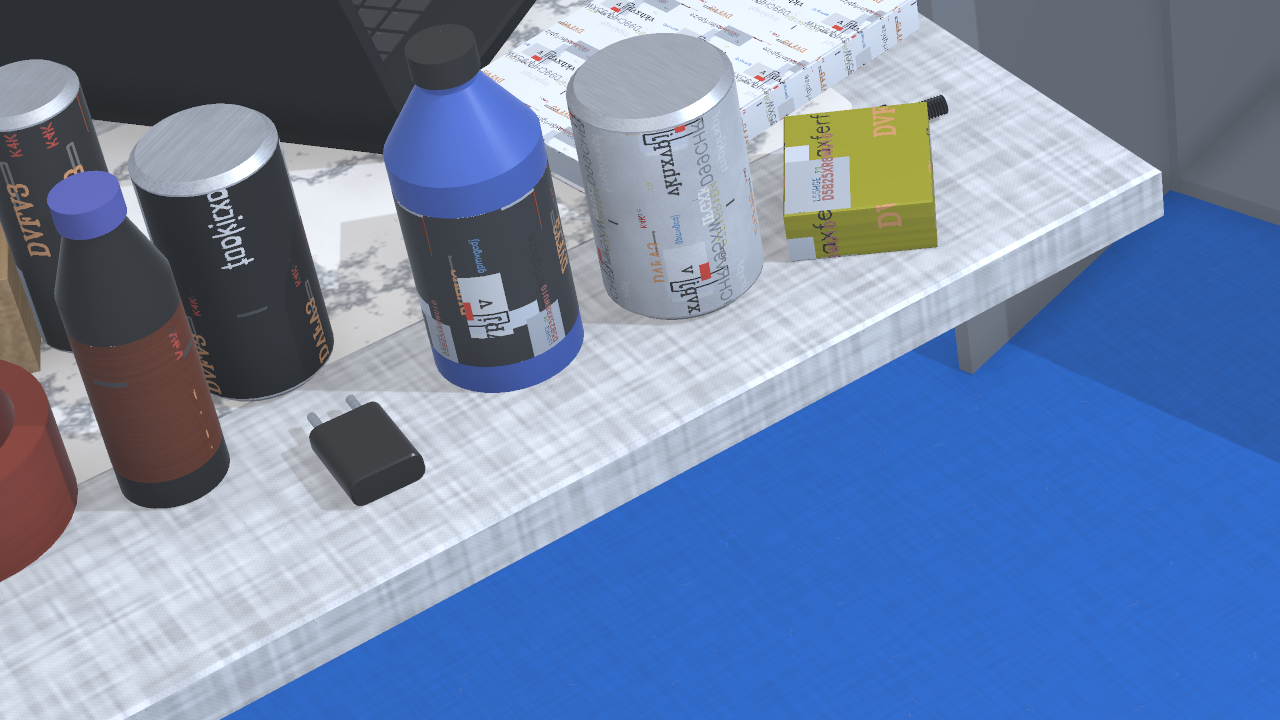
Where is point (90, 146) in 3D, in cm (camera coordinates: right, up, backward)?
(-24.5, 9.5, -136.7)

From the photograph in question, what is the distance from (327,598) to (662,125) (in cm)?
24.5

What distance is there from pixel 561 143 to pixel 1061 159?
236 millimetres

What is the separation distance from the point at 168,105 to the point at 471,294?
293mm

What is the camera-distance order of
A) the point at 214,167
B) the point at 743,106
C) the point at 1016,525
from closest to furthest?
the point at 214,167 < the point at 743,106 < the point at 1016,525

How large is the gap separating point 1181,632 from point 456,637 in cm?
57.7

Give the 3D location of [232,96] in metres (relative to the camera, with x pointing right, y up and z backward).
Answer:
(-0.201, 0.130, -1.513)

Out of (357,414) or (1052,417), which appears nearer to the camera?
(357,414)

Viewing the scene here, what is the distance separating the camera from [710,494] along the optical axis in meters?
2.56

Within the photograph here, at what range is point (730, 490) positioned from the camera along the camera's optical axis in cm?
256.5

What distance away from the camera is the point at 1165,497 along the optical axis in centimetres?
247.7

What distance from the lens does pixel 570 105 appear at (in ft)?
4.36

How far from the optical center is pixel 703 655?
2417 mm

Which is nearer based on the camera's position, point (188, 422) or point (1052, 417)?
point (188, 422)

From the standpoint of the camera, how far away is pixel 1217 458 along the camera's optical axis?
8.214ft

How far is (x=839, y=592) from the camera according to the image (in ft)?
8.04

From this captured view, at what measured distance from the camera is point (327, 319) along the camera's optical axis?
4.537ft
